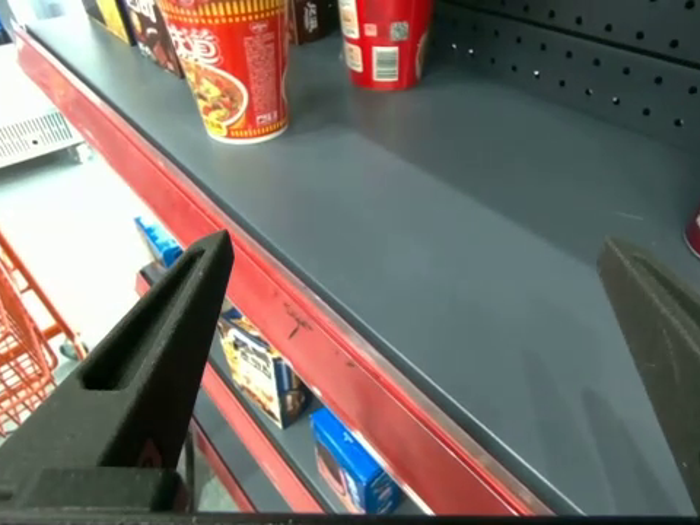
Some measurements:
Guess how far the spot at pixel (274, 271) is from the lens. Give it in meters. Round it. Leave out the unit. 0.28
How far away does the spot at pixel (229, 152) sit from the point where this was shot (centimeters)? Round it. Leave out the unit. 38
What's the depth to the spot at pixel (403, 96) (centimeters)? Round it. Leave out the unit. 43
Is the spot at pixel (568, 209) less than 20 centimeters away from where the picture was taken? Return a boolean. false
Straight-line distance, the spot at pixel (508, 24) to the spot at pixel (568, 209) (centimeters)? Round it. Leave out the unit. 21
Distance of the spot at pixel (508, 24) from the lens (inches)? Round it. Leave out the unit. 16
